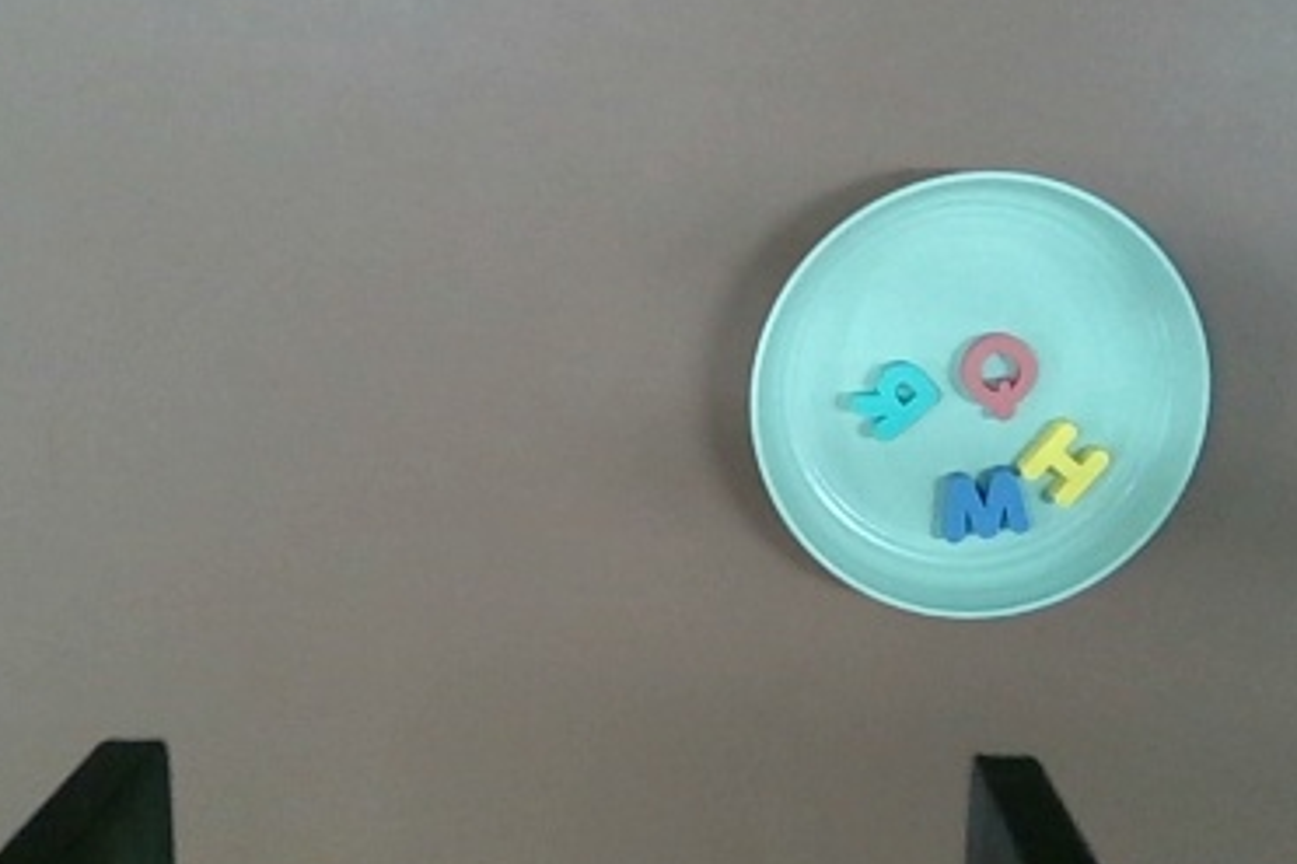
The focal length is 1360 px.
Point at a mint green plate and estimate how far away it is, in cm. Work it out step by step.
Pixel: (970, 257)
Endpoints: (753, 395), (1207, 395)
Span in pixels = 1207 - 753 = 454 px
Actual span ≈ 19.7 cm
Depth = focal length * actual span / span in pixels = 1360 * 19.7 / 454 = 59.0 cm
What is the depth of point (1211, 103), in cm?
58.7
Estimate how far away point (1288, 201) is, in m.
0.595
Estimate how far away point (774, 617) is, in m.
0.632
